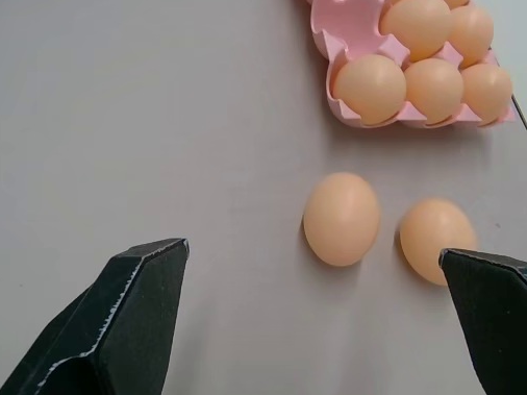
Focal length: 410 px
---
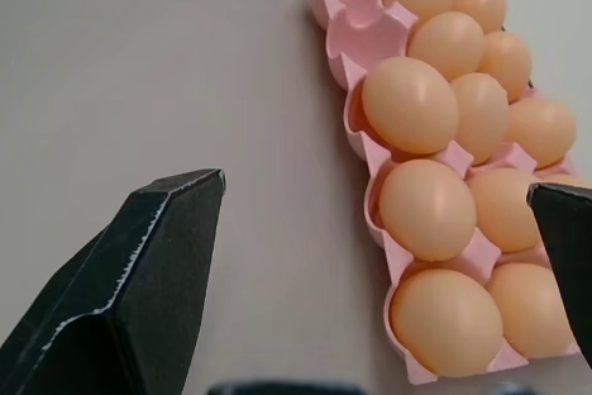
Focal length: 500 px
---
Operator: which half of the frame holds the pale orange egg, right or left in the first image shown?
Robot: Right.
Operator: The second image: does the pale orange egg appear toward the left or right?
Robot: Right.
